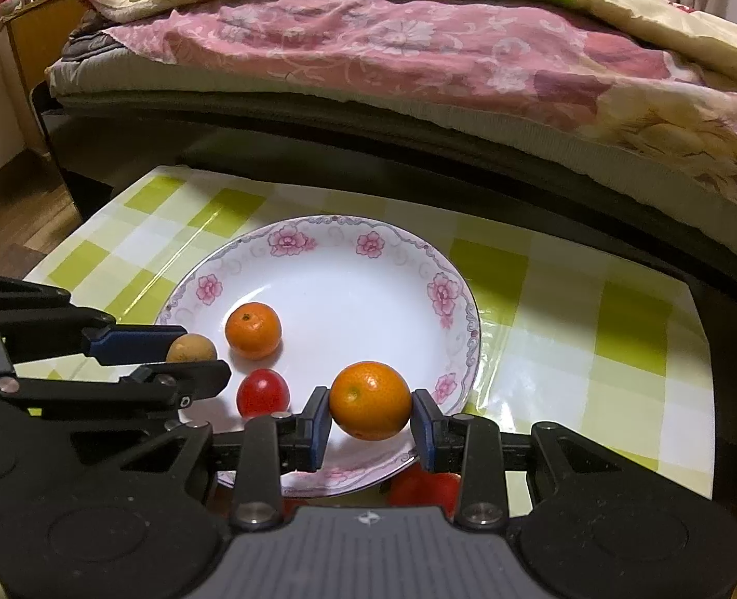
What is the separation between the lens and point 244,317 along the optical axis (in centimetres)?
20.4

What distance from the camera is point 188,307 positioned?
220 millimetres

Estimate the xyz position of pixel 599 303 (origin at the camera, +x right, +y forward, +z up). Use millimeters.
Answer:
(153, 224, -2)

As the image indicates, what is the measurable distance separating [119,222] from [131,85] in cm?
20.9

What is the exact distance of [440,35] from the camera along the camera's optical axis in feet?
0.643

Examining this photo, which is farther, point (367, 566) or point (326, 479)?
point (326, 479)

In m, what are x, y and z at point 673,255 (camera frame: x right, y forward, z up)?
(0.202, 0.197, 0.031)

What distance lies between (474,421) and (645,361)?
17.4 cm

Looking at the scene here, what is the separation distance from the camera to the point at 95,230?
0.320 m

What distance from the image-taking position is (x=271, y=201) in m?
0.320

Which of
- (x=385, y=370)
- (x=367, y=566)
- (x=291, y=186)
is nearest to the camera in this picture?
(x=367, y=566)

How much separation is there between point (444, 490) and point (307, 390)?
0.090 metres

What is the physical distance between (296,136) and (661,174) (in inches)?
10.55

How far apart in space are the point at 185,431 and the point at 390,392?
74 millimetres

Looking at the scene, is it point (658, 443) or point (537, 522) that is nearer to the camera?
point (537, 522)

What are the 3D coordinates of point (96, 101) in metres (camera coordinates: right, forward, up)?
(-0.420, 0.430, 0.310)

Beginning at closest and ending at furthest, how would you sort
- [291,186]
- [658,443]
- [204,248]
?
[658,443] → [204,248] → [291,186]

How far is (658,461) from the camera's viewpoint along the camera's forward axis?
15.7 cm

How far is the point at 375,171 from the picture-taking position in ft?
0.919

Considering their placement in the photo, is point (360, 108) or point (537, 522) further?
point (360, 108)

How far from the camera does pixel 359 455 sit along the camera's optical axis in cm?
17.0

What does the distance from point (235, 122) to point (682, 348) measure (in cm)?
40.9

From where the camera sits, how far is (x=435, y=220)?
27.0cm
